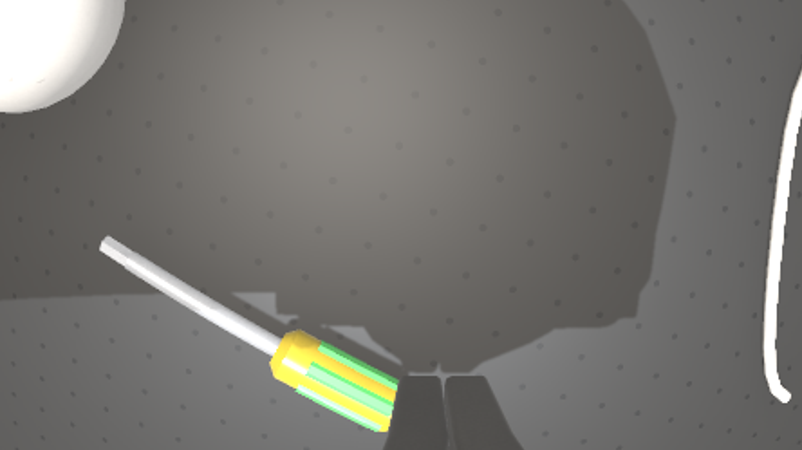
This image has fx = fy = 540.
Work out how the tool tip must move in its own frame to touch the bulb at (8,13). Roughly is fine. Answer in a sentence. -> Travel 93 millimetres to the left, 94 millimetres up and 14 millimetres back.
The spot at (739,257): left or right of the hand? Answer in a sentence. -> For the spot at (739,257), it's right.
Can you tell me how I should move the hand, sideways, vertically and forward or back, to get to the screwdriver at (289,353)? Roughly is fine. Answer in a sentence. -> Move the gripper 39 millimetres to the left, 6 millimetres up and 23 millimetres forward.
how should u move the fingers to reach the spot at (342,210) (side, height, depth)
Roughly is fine. Reply in plain English. -> Roughly 26 millimetres to the left, 42 millimetres up and 38 millimetres forward.
